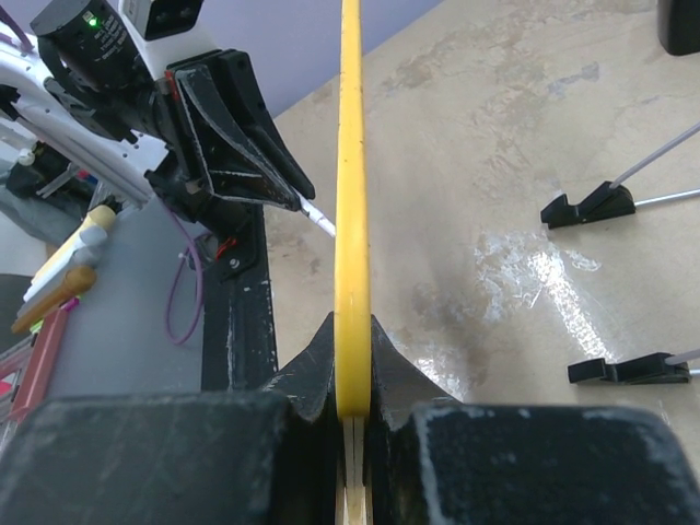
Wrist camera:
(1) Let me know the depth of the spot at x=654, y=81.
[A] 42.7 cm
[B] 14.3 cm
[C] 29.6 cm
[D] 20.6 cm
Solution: A
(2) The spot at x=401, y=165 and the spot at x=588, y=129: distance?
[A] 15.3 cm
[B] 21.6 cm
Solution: B
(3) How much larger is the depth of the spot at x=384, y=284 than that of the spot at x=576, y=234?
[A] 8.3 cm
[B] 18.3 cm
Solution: A
